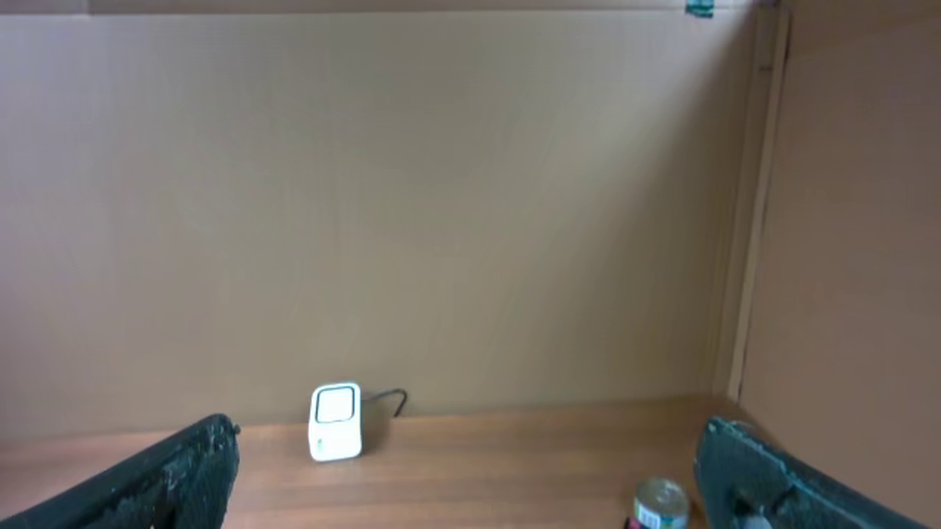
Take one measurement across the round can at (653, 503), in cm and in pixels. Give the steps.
Real span ≈ 7.7 cm
Endpoints: (634, 503), (688, 503)
Span in the image = 688 - 634 = 54 px
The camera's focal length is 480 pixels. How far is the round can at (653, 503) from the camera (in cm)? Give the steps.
Depth = focal length × real span / span in the image = 480 × 7.7 / 54 = 68.4 cm
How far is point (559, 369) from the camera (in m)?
0.978
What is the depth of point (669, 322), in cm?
95.7
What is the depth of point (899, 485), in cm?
58.8
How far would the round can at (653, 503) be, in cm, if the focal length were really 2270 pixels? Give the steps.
Depth = focal length × real span / span in the image = 2270 × 7.7 / 54 = 323.7 cm
